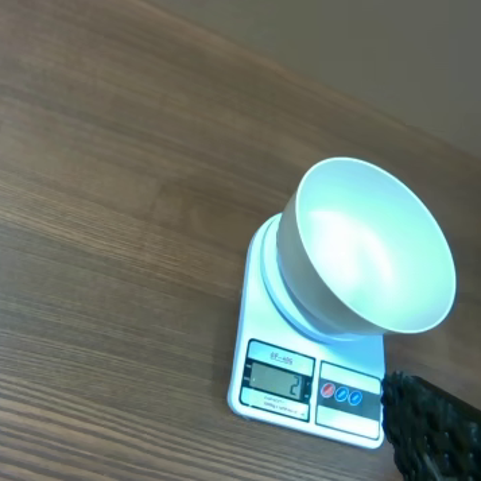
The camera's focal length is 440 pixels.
**Question:** Estimate the left/right move needed to align the gripper with the bowl @ 365,252. Use centimetres.
**Answer:** right by 17.7 cm

**Question:** What is the fingertip distance to the scale @ 311,380 (centimetres)?
**Answer:** 31.8 cm

**Question:** How far away from the viewer does the bowl @ 365,252 sit (centimetres)?
**Answer:** 44.2 cm

